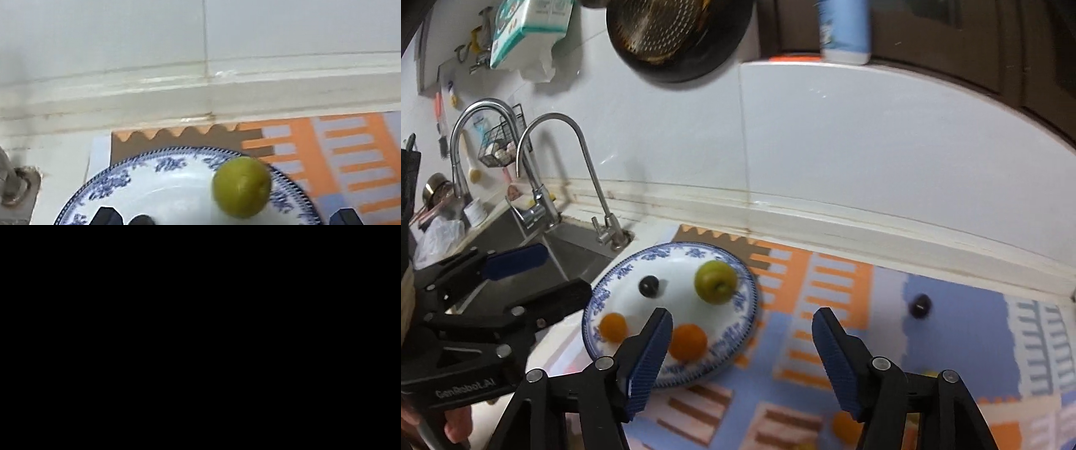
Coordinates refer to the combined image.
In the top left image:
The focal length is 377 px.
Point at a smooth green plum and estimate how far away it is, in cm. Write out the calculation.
Location: (241, 187)
Endpoints: (231, 216), (251, 158)
Size in the image = sqrt((251 - 231)**2 + (216 - 158)**2) = 61 px
Real size ~ 4.9 cm
Distance = focal length * real size / size in the image = 377 * 4.9 / 61 = 30.3 cm
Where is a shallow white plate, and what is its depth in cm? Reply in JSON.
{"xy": [295, 222], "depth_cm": 29.1}
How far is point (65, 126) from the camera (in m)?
0.399
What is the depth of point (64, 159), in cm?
37.0
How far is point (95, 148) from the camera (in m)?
0.377
